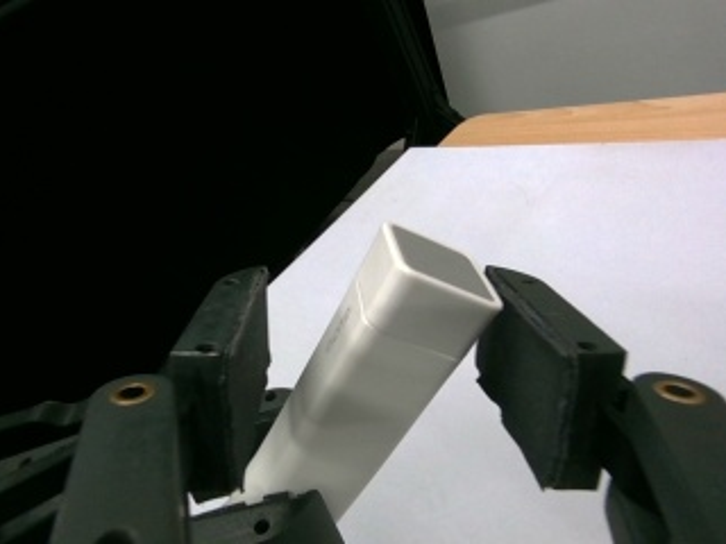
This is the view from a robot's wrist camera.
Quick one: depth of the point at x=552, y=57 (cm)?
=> 146.6
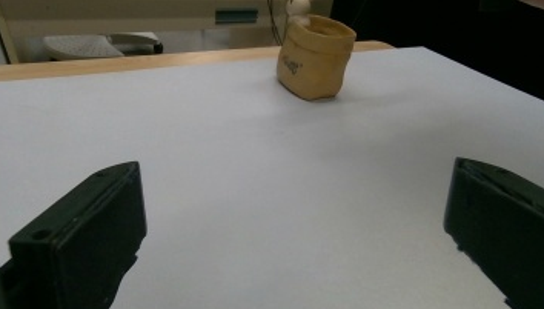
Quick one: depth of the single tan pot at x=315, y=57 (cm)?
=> 36.2
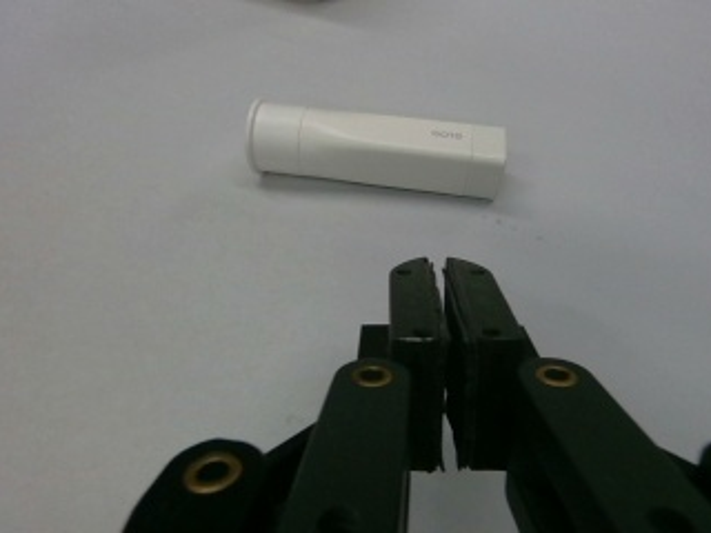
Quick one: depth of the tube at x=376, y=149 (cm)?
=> 16.5
